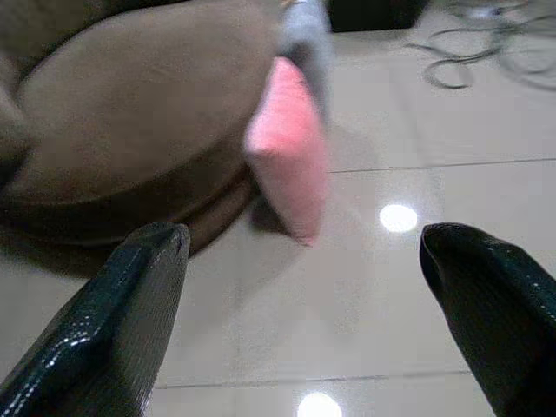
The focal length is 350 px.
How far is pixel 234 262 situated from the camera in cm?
89.7

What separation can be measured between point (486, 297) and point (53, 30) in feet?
3.64

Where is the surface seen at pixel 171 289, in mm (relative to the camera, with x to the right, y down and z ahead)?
(-26, 21, 88)

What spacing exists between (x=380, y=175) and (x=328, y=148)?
0.593 feet

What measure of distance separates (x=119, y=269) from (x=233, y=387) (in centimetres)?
75.8

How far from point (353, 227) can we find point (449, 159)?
37.9 centimetres

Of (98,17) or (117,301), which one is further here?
(98,17)

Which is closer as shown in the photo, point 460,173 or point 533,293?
point 533,293

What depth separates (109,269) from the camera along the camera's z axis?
67 mm

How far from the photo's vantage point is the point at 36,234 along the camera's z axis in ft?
2.42

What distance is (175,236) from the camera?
0.09 meters

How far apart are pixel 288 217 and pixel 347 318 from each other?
0.864 feet

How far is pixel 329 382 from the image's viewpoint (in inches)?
28.40

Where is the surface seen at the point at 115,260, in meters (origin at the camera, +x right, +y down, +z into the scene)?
(-0.032, 0.011, 0.071)

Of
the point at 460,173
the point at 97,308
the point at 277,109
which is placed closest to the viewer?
the point at 97,308

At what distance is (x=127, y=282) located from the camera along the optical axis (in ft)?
0.21

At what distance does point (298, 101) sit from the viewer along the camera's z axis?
728 mm

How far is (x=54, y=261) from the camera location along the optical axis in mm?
933

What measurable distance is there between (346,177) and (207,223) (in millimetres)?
427

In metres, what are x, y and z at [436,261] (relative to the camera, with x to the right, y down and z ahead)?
(0.042, 0.015, 0.093)

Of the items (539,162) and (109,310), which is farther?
(539,162)

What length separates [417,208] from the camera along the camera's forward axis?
3.107 ft

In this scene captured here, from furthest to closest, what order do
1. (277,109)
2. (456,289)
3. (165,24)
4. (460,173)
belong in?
(460,173) → (165,24) → (277,109) → (456,289)
